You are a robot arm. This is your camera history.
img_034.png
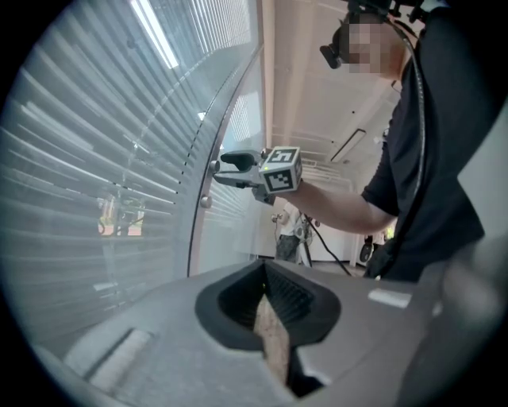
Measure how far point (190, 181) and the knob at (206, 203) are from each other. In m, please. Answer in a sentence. The 3D distance between point (190, 181) and the knob at (206, 203) comes to 0.061 m.
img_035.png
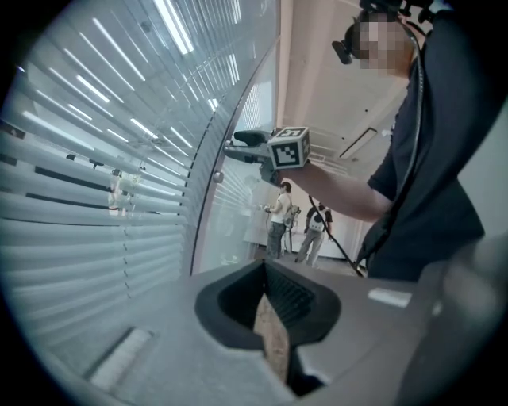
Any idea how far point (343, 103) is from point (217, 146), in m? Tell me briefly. Straight-line distance, point (343, 103) to point (217, 146): 2.816 m.
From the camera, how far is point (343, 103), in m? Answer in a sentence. Point (343, 103) lies at roughly 1.612 m from the camera.
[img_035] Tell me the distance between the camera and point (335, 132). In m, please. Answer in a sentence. Point (335, 132) has a depth from the camera of 2.442 m.
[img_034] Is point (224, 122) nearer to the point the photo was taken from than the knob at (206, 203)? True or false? false
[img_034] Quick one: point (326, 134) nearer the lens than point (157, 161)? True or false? false
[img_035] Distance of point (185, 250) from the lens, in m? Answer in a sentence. Point (185, 250) sits 0.243 m from the camera.
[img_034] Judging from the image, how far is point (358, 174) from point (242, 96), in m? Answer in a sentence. The vector from point (358, 174) to point (242, 96) has a length of 4.467 m.
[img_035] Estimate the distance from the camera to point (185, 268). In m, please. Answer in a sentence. Point (185, 268) lies at roughly 0.243 m from the camera.
